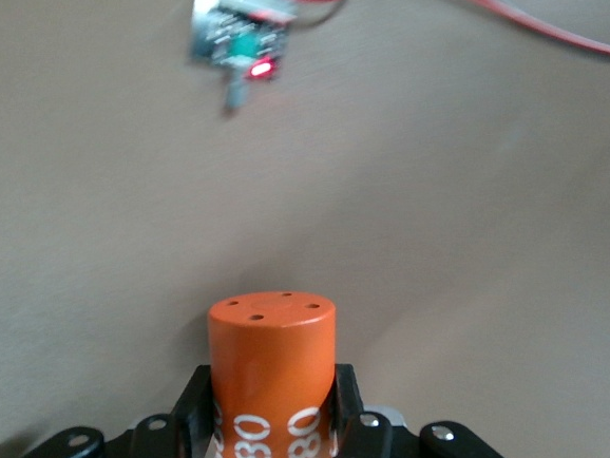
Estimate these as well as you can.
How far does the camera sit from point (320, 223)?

7.1 in

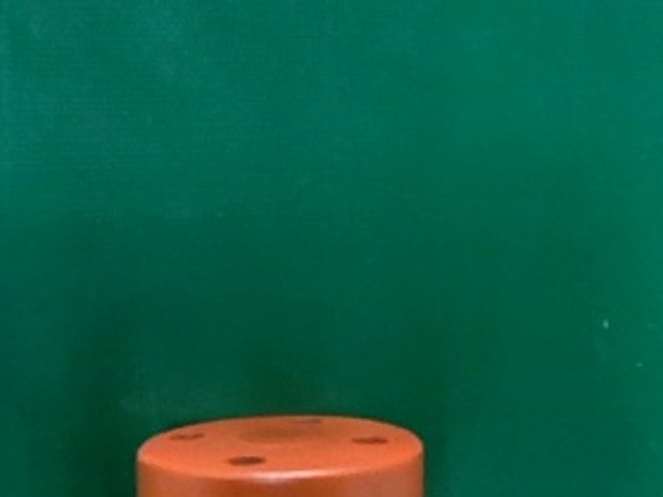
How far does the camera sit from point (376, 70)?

6.6 in

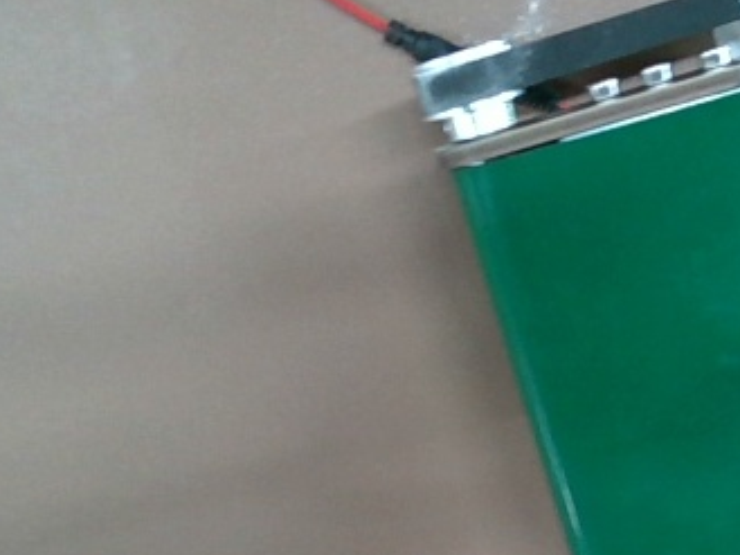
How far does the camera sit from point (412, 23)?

11.3 in

